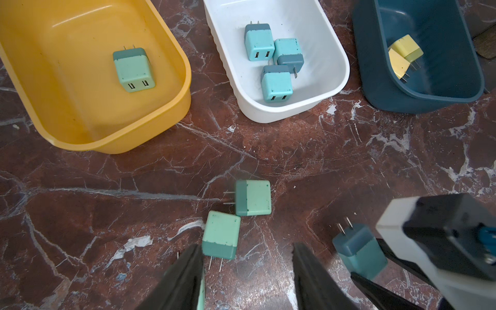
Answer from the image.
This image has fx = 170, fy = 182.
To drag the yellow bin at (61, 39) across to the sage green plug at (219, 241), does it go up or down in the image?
down
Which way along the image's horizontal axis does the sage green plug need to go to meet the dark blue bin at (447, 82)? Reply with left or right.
right
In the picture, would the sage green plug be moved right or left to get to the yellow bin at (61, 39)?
left
